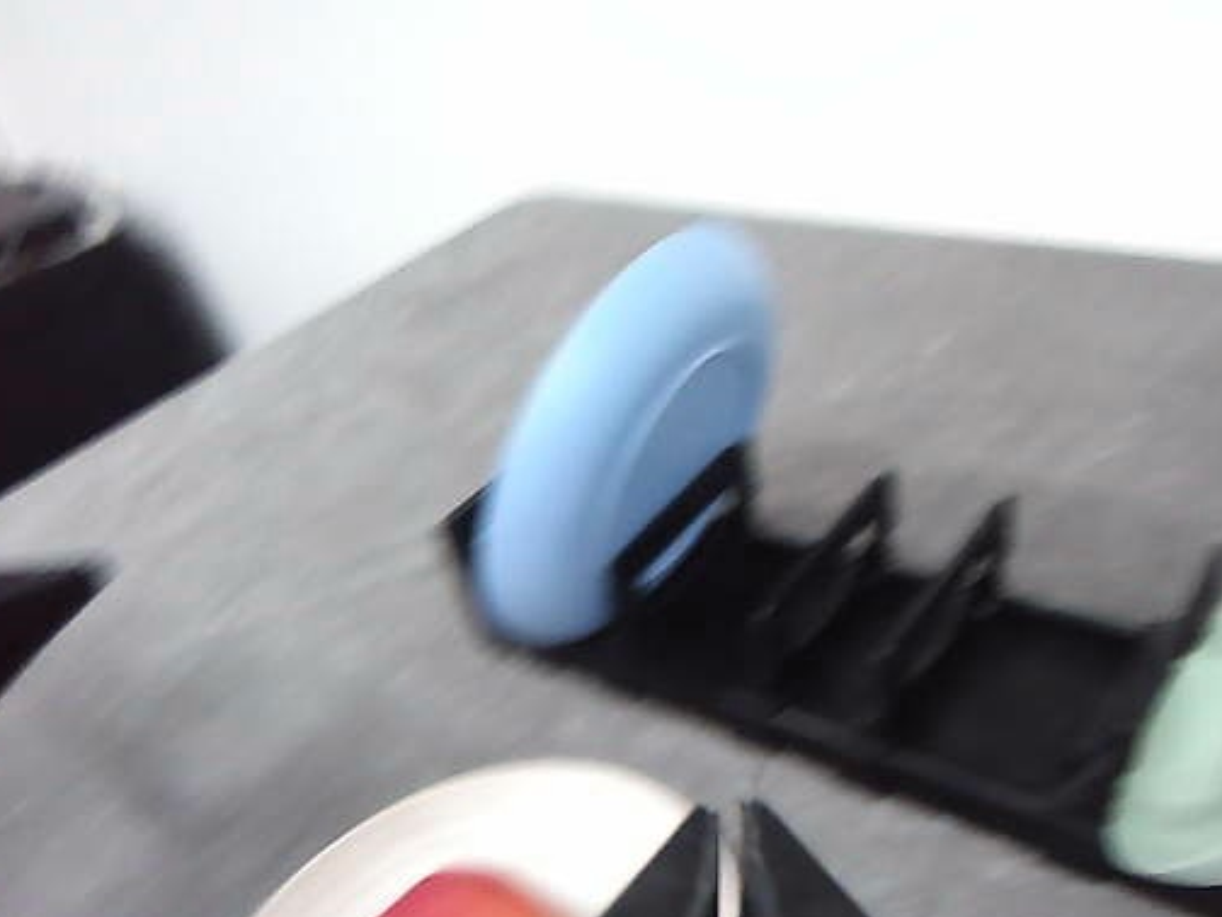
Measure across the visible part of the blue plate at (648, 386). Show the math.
Physical span ≈ 19.7 cm
Edges: (485, 611), (758, 255)
Apparent span = √((758 - 485)² + (611 - 255)²) = 449 px
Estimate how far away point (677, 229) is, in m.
0.951
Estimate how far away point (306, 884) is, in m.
0.440
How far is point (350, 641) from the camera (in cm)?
59.1
